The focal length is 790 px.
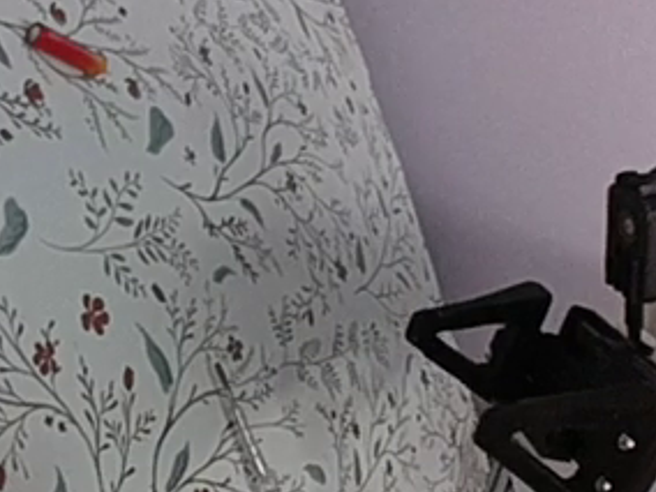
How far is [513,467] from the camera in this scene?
0.299 meters

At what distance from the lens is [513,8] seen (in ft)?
2.617

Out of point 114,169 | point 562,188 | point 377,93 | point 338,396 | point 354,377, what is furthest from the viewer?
point 377,93

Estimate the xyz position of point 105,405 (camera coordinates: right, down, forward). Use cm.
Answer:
(-8.3, 6.0, 28.2)

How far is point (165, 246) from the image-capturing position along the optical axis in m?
0.356

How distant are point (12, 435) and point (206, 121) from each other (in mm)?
240

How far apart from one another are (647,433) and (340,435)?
219 millimetres

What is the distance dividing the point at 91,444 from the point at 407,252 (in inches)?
19.11

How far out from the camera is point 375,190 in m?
0.688

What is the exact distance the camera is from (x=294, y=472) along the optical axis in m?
0.404

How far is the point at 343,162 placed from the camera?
0.628 m

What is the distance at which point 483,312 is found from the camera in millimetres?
382

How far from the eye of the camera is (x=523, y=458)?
0.298 meters

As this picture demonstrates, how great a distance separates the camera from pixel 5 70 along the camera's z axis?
285 mm

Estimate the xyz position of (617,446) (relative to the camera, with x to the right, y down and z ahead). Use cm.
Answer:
(12.0, 8.0, 30.2)

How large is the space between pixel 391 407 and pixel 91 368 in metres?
0.327

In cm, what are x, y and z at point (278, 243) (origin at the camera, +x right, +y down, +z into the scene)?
(-2.9, -0.1, 46.7)

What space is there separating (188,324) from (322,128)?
29.3cm

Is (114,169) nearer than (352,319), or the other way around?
(114,169)

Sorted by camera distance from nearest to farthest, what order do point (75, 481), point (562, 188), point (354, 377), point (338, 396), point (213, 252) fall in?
point (75, 481), point (213, 252), point (338, 396), point (354, 377), point (562, 188)

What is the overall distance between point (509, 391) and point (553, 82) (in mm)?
483

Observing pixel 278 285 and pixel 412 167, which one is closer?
pixel 278 285

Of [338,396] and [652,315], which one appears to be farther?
[338,396]
